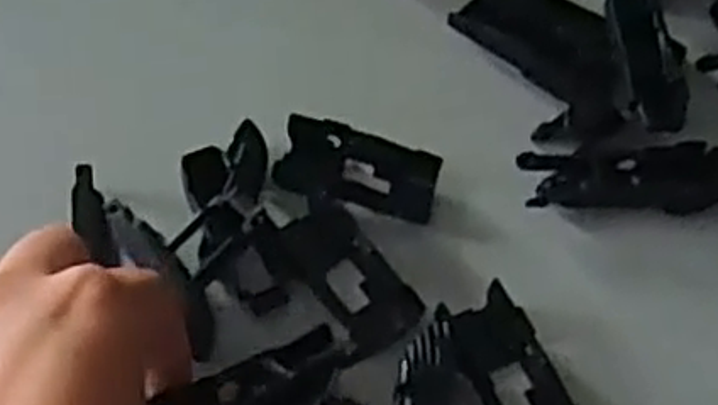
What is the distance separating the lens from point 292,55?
0.424 m

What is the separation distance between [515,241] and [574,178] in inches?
1.28

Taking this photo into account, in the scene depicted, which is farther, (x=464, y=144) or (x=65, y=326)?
(x=464, y=144)

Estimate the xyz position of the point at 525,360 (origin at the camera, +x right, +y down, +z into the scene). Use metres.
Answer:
(0.050, 0.047, 0.351)

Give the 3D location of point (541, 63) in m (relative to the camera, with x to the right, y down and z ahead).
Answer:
(0.065, -0.050, 0.412)

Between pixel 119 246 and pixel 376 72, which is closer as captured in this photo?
pixel 119 246

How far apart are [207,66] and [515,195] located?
125 millimetres

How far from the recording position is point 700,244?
0.391 meters

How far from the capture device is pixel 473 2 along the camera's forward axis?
1.399 ft

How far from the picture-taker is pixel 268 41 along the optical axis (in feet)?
1.404

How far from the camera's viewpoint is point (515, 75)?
412 mm

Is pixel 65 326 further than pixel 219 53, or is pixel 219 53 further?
pixel 219 53

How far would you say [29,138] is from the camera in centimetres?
40.4

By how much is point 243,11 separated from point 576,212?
0.486 feet

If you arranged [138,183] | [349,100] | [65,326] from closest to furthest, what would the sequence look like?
[65,326]
[138,183]
[349,100]

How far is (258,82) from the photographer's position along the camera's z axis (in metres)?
0.418

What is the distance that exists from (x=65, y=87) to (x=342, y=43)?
0.105 meters

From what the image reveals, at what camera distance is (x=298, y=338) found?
0.348 meters

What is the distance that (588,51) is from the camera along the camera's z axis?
0.409 metres

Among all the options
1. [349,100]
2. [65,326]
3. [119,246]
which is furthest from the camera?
[349,100]

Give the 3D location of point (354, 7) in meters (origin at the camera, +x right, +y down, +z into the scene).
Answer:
(-0.002, -0.074, 0.431)

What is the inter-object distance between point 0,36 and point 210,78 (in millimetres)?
86

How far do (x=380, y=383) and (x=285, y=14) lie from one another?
158 millimetres
